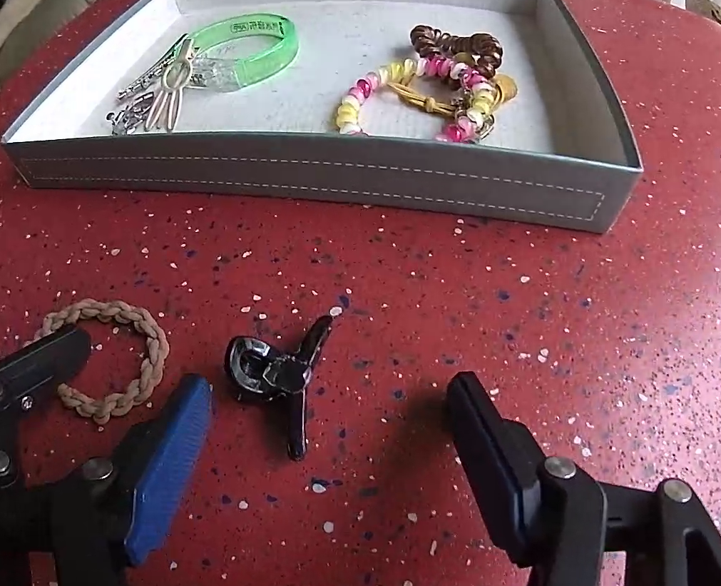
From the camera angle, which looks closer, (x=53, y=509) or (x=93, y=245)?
(x=53, y=509)

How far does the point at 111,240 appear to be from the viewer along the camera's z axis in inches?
6.56

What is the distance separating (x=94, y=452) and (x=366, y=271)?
114 millimetres

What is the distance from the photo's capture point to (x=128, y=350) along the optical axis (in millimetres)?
140

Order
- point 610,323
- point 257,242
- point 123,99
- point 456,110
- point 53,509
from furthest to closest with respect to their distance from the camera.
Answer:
point 123,99 → point 456,110 → point 257,242 → point 610,323 → point 53,509

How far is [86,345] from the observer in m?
0.134

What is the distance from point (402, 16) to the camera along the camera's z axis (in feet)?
0.827

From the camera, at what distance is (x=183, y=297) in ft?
0.494

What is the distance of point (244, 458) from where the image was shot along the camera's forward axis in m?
0.121

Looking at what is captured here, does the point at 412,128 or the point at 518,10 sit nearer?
the point at 412,128

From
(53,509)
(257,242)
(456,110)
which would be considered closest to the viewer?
(53,509)

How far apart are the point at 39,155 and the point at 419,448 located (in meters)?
0.208

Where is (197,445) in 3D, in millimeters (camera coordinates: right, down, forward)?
(-40, 39, 100)

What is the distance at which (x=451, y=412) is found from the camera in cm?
11.4

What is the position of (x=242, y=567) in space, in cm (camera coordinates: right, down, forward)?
(-3.2, 7.9, 10.4)

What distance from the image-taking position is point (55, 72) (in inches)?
10.85

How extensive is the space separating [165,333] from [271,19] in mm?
205

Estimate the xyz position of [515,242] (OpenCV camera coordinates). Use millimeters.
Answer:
(58, -18, 157)

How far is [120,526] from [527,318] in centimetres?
13.1

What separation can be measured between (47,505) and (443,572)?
99 millimetres

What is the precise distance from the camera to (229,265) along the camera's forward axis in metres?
0.157

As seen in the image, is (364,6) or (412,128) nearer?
(412,128)

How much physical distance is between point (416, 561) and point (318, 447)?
1.75 inches
